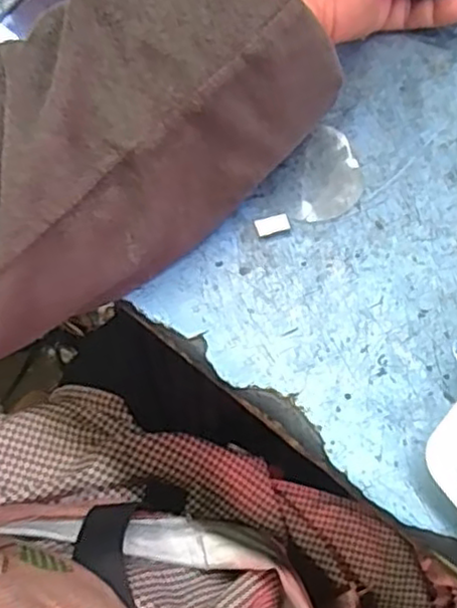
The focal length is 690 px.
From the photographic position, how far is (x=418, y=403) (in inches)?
12.00

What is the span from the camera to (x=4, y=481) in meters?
0.57

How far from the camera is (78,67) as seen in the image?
0.29 meters

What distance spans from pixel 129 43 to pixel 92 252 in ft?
0.29

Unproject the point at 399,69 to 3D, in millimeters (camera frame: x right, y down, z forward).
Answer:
(97, -133, 374)

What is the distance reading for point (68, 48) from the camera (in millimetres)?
290

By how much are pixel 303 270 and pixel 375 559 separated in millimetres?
384

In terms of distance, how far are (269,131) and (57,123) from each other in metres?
0.09

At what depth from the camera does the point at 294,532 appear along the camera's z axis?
0.60 metres

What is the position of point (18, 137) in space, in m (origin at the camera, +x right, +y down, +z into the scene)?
(-0.079, -0.065, 0.285)

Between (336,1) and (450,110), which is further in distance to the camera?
(450,110)

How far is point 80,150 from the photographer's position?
11.41 inches

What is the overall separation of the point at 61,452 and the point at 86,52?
0.37 metres

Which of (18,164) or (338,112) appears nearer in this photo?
(18,164)

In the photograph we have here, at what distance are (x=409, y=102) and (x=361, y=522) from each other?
41.3 centimetres

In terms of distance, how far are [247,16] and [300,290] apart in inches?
4.97

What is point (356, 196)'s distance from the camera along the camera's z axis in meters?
0.35

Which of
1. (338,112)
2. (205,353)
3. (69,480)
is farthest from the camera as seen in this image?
(69,480)

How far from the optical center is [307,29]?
11.39 inches

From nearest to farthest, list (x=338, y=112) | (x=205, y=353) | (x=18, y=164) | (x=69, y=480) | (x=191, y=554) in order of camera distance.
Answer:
(x=18, y=164)
(x=205, y=353)
(x=338, y=112)
(x=191, y=554)
(x=69, y=480)

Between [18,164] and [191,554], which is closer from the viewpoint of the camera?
[18,164]

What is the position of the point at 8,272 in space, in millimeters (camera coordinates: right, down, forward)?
(-85, -13, 295)

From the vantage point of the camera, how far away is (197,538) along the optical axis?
477mm
